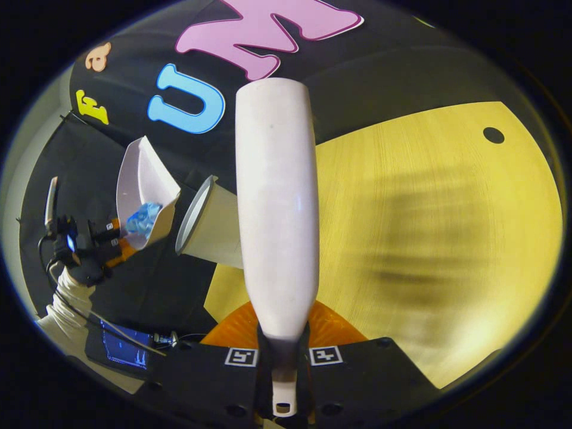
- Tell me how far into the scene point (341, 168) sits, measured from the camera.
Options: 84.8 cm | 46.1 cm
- 46.1 cm
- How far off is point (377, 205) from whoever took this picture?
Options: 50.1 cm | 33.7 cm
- 33.7 cm
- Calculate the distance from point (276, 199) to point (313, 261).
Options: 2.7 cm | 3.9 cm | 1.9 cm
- 3.9 cm
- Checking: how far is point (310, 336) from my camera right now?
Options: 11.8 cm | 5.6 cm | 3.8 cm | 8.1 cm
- 8.1 cm
